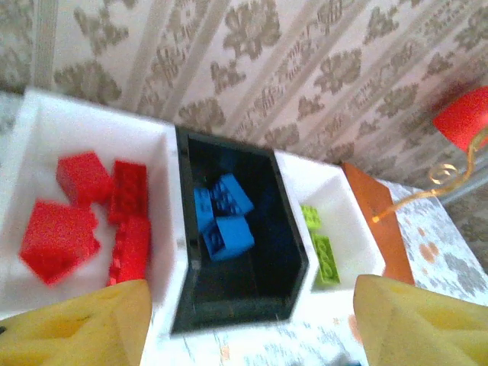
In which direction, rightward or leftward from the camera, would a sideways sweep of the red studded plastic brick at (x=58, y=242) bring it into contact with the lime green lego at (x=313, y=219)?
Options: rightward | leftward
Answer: rightward
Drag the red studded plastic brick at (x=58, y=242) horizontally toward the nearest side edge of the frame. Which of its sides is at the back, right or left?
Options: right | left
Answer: right
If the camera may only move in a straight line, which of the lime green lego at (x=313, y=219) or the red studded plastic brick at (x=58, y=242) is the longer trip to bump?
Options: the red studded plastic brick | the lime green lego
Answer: the lime green lego
